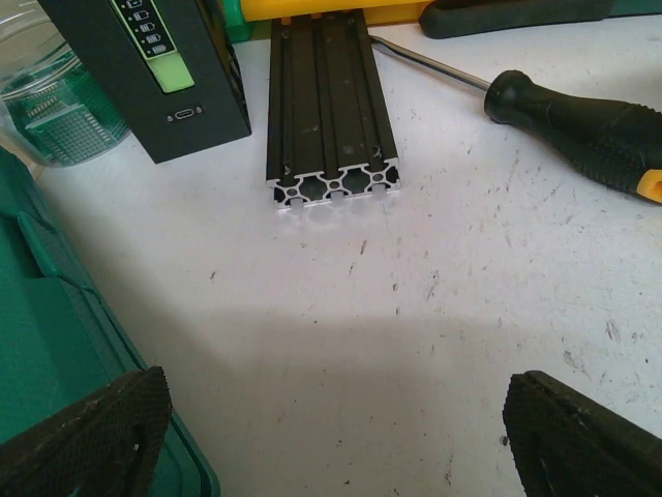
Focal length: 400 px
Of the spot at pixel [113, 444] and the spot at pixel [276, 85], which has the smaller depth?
the spot at pixel [113, 444]
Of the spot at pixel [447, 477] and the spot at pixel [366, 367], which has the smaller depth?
the spot at pixel [447, 477]
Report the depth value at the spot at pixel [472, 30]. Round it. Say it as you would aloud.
twenty-four centimetres
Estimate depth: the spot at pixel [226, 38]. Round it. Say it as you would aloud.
twenty-four centimetres
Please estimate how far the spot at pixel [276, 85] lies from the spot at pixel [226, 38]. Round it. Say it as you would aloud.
five centimetres
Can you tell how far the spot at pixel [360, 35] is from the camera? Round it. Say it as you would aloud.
twenty-three centimetres
